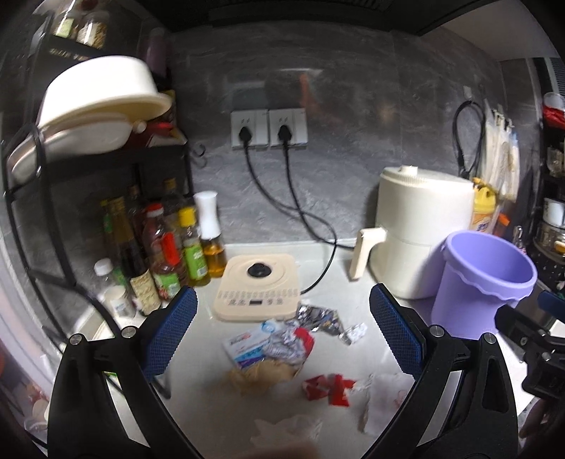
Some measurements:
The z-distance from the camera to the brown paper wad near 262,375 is 22.7 cm.
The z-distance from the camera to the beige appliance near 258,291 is 43.3 cm.
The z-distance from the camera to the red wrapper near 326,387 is 24.2 cm.
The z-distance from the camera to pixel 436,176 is 36.1 cm.
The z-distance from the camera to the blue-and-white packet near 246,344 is 30.4 cm.
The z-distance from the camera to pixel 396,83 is 42.6 cm.
